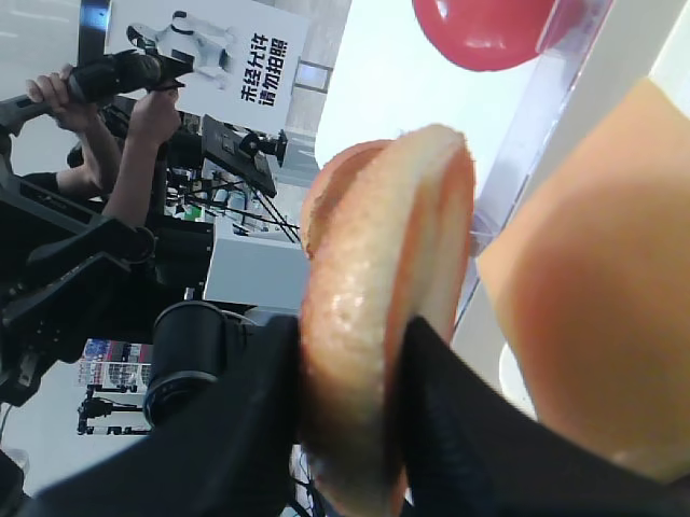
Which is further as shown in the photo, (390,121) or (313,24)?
(313,24)

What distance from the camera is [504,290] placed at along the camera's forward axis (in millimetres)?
183

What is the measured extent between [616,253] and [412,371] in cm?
7.8

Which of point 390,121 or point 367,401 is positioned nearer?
point 367,401

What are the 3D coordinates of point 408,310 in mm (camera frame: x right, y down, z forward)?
(12, 14, 108)

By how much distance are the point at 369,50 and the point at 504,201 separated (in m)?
0.333

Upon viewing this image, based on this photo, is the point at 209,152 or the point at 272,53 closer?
the point at 209,152

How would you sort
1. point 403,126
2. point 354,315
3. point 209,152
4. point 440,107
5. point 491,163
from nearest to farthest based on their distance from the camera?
point 354,315 < point 491,163 < point 440,107 < point 403,126 < point 209,152

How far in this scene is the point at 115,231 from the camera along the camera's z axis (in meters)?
0.383

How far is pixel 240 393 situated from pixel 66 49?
3.967 metres

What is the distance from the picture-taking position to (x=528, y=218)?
177 mm

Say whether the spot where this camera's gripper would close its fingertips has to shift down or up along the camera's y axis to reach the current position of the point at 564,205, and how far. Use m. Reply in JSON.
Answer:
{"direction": "up", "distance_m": 0.036}

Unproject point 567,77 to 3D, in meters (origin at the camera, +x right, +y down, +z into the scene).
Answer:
(0.093, -0.070, 0.224)

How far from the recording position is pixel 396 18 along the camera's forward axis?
0.491 metres

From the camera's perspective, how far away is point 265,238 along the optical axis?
100.0cm

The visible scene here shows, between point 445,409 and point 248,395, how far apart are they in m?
0.030

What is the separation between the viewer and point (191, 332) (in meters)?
0.430

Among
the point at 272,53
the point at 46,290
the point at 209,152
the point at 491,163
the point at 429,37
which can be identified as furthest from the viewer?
the point at 272,53

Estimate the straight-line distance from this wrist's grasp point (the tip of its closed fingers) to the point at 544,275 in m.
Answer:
0.078

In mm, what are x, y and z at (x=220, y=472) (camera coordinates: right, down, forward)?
(-15, 26, 61)

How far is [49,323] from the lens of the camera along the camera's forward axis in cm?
35.0

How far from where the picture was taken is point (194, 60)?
2755 mm

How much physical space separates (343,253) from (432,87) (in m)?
0.334

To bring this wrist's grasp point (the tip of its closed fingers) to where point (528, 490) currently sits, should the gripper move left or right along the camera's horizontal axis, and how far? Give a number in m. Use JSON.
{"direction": "right", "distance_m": 0.020}

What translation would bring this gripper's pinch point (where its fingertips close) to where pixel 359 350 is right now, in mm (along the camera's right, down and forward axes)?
(2, -6, -31)

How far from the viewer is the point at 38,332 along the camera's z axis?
0.346 meters

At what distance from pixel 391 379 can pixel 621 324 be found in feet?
0.247
